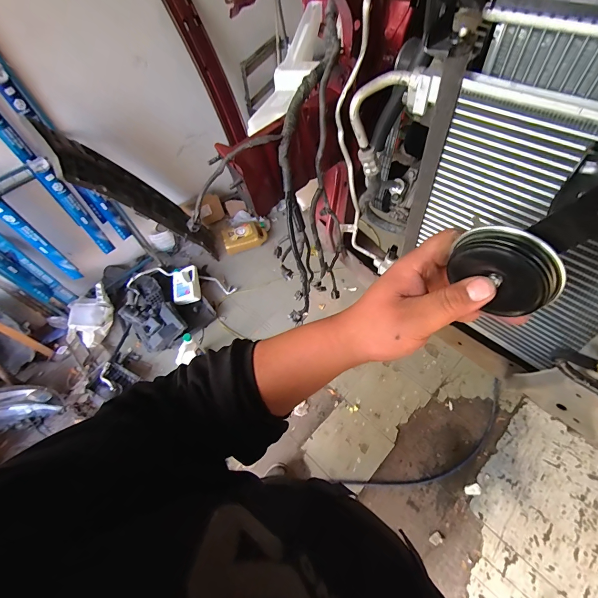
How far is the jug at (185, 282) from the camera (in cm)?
184.4
